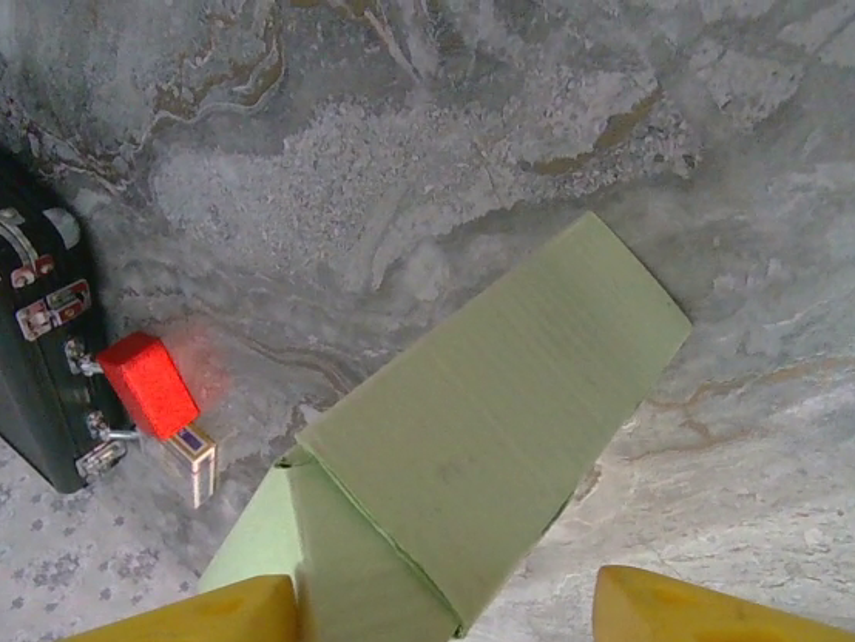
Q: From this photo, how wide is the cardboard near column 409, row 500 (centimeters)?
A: 4.0 cm.
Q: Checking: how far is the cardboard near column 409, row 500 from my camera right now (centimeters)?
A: 9.7 cm.
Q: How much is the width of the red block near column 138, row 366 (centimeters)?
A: 3.7 cm.
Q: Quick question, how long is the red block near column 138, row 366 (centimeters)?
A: 6.5 cm.
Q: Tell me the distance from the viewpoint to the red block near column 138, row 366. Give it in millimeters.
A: 355 mm.
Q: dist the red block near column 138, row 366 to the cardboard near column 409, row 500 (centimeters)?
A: 31.2 cm.
